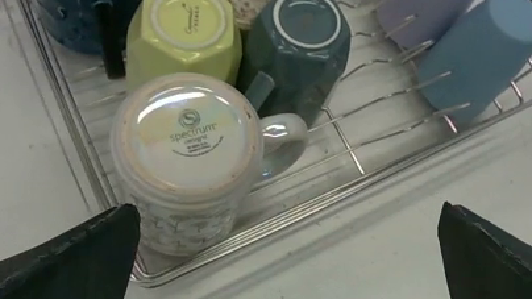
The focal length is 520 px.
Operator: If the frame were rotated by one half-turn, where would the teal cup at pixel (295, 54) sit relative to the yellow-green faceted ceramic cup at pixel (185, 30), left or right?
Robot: Left
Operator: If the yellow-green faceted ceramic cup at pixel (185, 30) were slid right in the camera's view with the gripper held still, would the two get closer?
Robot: Yes
